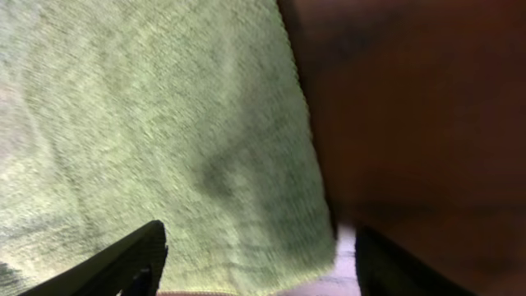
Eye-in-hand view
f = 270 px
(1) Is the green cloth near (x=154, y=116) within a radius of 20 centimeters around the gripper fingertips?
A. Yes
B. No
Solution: A
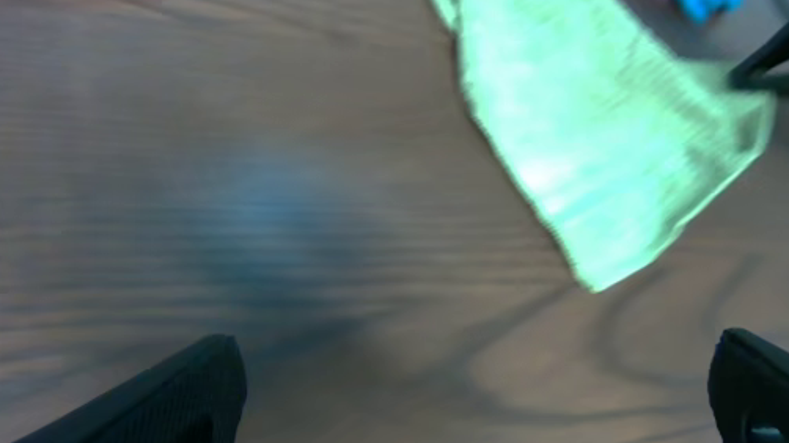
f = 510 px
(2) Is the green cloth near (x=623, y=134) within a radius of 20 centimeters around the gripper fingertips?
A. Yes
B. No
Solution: B
